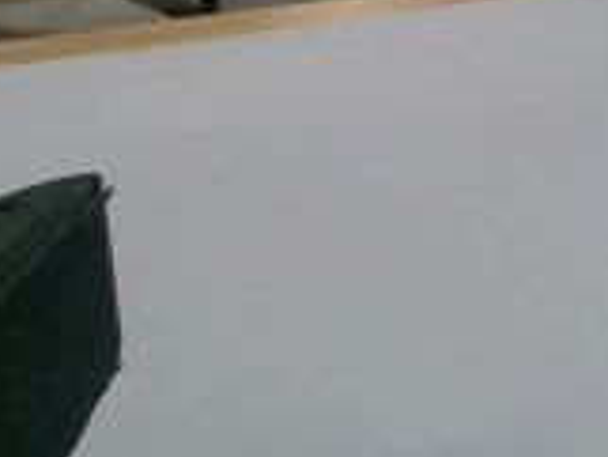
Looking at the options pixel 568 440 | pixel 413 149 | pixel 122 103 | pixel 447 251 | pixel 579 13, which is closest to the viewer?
pixel 568 440

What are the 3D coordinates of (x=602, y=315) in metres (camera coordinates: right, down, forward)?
(0.095, 0.028, 0.255)

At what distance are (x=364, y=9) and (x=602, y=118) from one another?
0.772 ft

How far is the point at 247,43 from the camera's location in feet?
1.492

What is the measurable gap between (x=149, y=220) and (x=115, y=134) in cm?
7.6

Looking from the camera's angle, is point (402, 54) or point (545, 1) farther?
point (545, 1)

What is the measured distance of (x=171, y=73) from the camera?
0.424 m

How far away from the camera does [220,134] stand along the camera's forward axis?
36.8 cm

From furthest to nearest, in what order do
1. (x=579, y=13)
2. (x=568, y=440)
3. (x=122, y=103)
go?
(x=579, y=13) > (x=122, y=103) > (x=568, y=440)

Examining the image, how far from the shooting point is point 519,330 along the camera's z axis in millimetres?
251

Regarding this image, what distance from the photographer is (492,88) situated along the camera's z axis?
398mm

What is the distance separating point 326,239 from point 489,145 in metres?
0.099

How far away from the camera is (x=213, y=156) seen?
351 millimetres

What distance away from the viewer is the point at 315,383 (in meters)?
0.238

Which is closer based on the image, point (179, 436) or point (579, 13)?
point (179, 436)

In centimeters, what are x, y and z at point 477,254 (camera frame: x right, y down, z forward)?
(6.1, 0.9, 28.5)

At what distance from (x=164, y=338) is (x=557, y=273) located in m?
0.129

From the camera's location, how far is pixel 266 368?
24.4 cm

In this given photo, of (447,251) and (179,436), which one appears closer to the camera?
(179,436)

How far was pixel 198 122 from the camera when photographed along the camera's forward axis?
37.8cm

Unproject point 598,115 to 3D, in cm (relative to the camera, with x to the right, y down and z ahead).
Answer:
(13.9, -5.3, 37.1)

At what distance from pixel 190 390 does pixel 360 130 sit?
16.5 cm

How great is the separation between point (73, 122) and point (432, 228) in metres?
0.177
